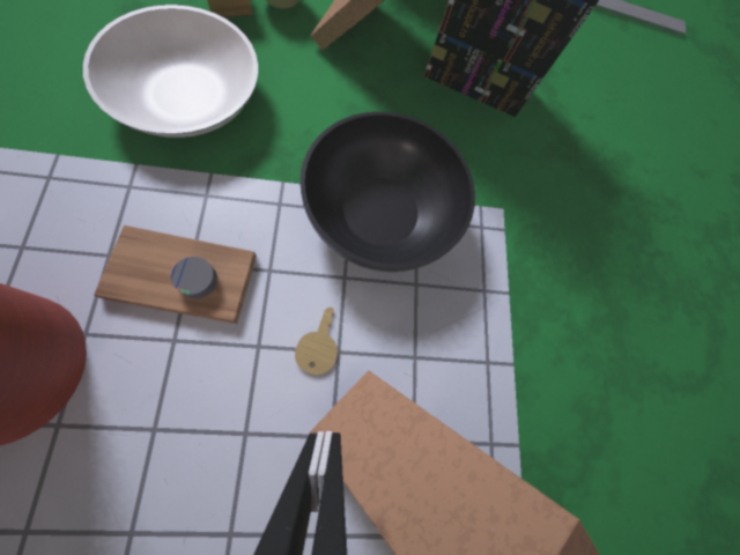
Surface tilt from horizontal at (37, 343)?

90 deg

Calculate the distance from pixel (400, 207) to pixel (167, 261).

16.4 centimetres

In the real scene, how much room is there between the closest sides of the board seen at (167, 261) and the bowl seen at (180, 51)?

6.3 centimetres

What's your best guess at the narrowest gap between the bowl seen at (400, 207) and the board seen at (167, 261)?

4.3 centimetres

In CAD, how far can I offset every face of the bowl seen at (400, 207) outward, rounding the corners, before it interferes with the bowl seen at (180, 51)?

6.2 centimetres

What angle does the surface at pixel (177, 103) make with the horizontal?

0 deg

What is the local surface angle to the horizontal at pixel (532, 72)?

90 deg

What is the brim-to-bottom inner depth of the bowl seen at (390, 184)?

3.6 centimetres

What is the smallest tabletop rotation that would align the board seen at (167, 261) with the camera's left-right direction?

9 deg

